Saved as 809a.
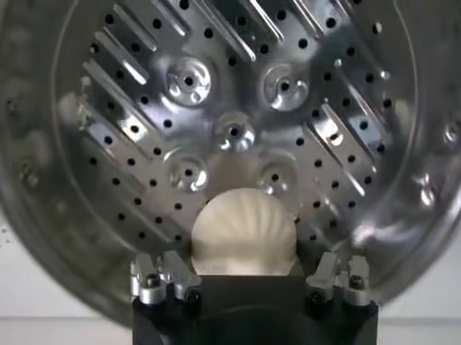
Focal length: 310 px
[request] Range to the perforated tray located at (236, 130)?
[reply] 0.242 m.
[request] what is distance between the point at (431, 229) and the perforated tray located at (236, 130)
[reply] 0.153 m.
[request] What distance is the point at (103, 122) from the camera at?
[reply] 0.235 m.
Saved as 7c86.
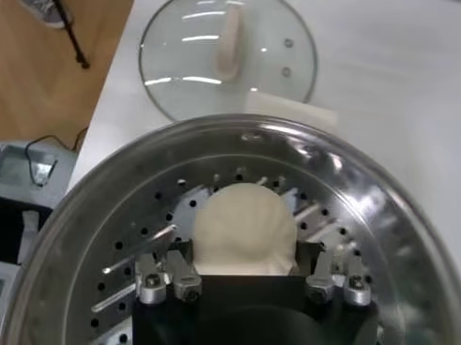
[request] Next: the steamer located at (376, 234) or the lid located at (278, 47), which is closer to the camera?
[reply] The steamer.
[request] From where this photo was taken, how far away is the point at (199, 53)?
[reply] 0.496 m.
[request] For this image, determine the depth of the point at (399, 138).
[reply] 0.472 m.
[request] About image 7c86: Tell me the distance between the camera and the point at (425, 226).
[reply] 0.209 m.
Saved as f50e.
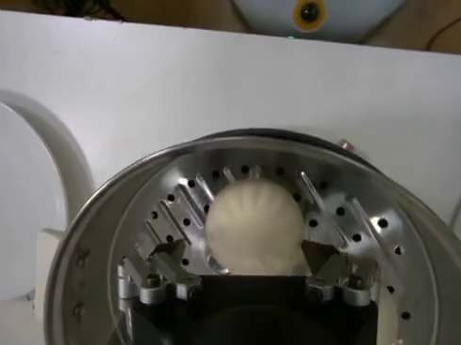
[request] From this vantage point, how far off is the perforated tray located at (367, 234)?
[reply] 0.243 m.
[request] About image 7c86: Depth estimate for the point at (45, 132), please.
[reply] 1.217 m.
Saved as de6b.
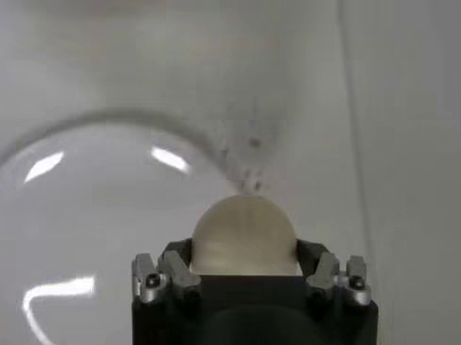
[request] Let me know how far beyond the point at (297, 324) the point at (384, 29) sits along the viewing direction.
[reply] 0.342 m.
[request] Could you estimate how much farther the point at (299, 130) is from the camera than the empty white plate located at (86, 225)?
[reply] 0.075 m.
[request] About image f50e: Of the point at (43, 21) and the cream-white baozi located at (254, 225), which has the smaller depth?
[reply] The cream-white baozi located at (254, 225).
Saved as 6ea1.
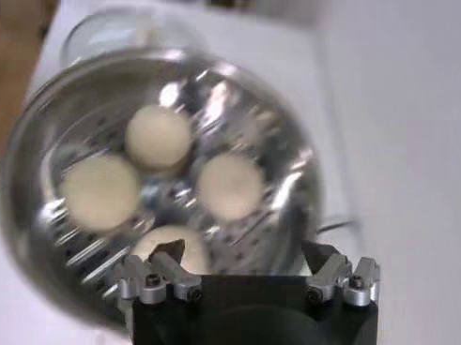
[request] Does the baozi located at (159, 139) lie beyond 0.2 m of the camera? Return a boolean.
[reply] True
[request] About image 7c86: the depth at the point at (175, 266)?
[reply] 0.165 m.
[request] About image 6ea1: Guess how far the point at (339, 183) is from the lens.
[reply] 0.607 m.
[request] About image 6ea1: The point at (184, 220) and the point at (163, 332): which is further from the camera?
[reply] The point at (184, 220).
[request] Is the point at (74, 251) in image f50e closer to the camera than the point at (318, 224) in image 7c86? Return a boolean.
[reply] True
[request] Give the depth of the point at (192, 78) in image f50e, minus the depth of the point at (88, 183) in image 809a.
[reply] 0.158 m.
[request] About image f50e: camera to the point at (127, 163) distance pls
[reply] 0.429 m.
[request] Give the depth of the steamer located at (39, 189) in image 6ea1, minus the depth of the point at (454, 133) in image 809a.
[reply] 0.114 m.
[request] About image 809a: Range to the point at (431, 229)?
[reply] 0.207 m.
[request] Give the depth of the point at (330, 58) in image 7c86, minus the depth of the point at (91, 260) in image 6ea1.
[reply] 0.202 m.
